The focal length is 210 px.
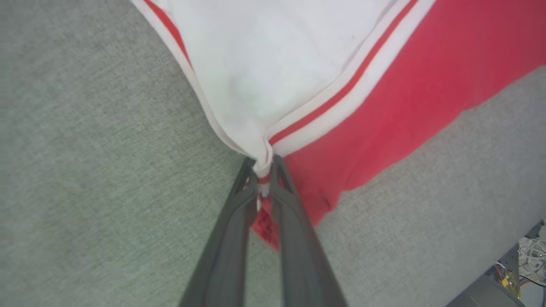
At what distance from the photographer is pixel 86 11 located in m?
0.090

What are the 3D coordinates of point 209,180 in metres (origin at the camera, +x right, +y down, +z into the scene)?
(-0.031, 0.017, 0.103)

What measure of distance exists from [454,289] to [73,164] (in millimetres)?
264

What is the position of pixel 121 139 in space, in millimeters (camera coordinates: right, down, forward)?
(-71, -4, 96)

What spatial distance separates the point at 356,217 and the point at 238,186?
76 mm

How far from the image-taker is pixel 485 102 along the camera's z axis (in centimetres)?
12.6

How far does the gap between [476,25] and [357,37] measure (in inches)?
3.07

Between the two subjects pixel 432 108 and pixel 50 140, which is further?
pixel 432 108

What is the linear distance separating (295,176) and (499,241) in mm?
187

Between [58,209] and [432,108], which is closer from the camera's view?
[58,209]

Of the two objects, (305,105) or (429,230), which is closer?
(305,105)

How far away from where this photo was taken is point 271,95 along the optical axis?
0.097 meters

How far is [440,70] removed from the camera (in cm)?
11.2

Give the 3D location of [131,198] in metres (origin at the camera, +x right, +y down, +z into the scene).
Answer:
(-0.068, 0.025, 0.098)

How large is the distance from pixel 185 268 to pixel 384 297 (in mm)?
131

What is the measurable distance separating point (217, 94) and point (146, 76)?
0.035 meters

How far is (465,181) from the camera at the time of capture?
13.2 cm

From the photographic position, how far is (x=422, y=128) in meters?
0.115

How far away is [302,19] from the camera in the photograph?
0.322ft

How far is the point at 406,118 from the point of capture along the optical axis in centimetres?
11.2

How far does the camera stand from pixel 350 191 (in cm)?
11.7
